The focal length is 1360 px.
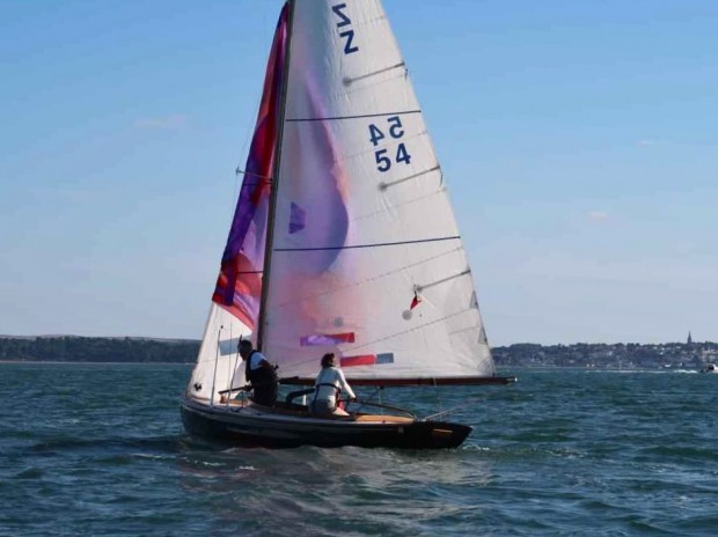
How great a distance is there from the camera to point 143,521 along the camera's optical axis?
16.6m

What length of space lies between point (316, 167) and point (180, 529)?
33.0ft

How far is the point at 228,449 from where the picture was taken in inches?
931

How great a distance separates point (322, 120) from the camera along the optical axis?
2473cm

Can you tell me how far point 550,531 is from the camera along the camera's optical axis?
55.1 feet

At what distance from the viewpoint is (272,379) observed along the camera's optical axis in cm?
2422

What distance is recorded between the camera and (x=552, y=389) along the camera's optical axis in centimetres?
7512

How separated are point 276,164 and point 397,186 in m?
2.36

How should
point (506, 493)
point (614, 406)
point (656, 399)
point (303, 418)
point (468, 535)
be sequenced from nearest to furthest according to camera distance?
point (468, 535) < point (506, 493) < point (303, 418) < point (614, 406) < point (656, 399)

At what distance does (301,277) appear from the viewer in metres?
24.7

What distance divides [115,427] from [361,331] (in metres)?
9.15

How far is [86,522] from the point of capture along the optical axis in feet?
54.3

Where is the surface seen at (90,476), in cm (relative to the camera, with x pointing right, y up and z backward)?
(-409, -317, -2077)

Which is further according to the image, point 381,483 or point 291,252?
point 291,252

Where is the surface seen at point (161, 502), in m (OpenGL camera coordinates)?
(-2.62, -3.11, -18.02)

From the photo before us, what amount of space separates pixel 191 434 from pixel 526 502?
346 inches

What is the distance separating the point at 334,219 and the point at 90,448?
616 centimetres

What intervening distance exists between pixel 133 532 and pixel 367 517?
3.05m

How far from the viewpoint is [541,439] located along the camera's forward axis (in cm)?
2988

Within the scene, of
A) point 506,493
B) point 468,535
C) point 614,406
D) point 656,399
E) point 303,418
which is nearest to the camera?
point 468,535

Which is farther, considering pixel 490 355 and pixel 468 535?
pixel 490 355

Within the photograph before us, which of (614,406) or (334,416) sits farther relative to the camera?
(614,406)

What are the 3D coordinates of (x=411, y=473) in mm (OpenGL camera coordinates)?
(820, -3200, -21172)
